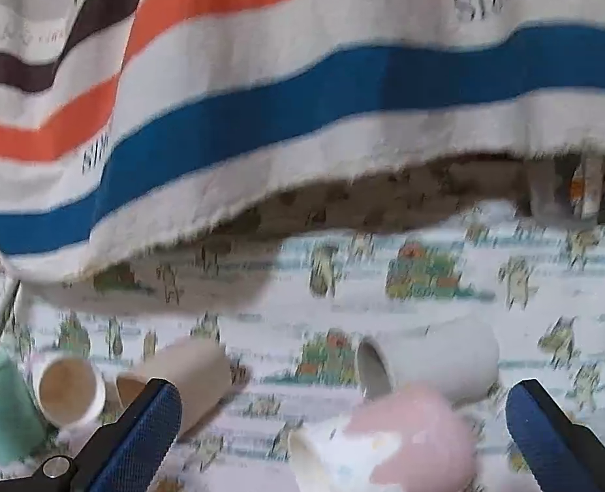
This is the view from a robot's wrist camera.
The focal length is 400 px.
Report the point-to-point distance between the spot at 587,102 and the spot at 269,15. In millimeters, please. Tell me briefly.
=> Best guess: 301 mm.
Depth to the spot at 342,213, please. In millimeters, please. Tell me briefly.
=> About 493 mm.
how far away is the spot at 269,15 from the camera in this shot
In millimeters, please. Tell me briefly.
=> Approximately 347 mm.
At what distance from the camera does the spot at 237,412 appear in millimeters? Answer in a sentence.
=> Its depth is about 368 mm.
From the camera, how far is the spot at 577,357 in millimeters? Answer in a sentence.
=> It's about 324 mm away.
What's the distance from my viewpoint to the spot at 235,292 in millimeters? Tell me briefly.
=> About 444 mm.
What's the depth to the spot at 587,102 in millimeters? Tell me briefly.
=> Maybe 255 mm.
